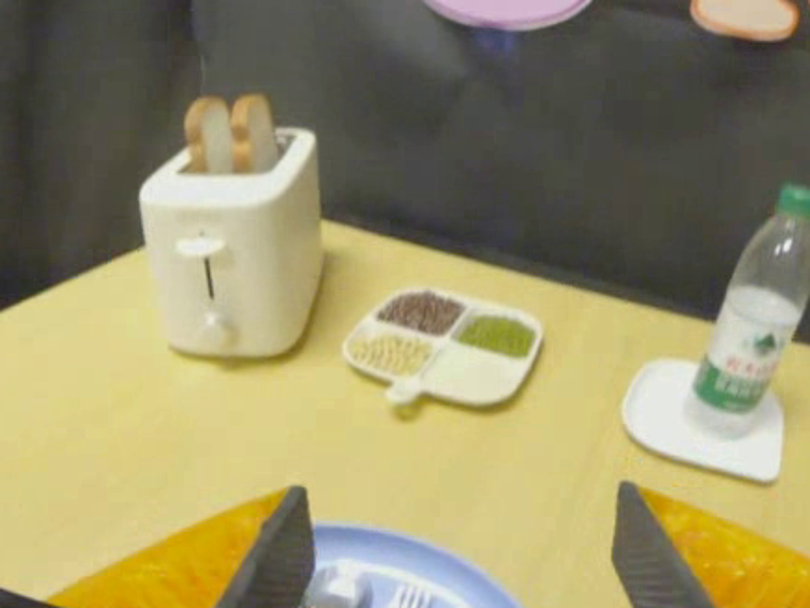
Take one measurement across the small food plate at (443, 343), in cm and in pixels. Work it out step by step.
Actual size ≈ 16.6 cm
Edge pixels: (353, 330), (526, 373)
Size in pixels = √((526 − 353)² + (373 − 330)²) = 178 px
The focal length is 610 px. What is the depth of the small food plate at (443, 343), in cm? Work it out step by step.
Depth = focal length × actual size ÷ size in pixels = 610 × 16.6 ÷ 178 = 56.9 cm
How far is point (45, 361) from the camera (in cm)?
46.0
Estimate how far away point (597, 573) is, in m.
0.33
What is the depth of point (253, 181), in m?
0.49
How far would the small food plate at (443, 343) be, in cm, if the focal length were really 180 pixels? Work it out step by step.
Depth = focal length × actual size ÷ size in pixels = 180 × 16.6 ÷ 178 = 16.8 cm
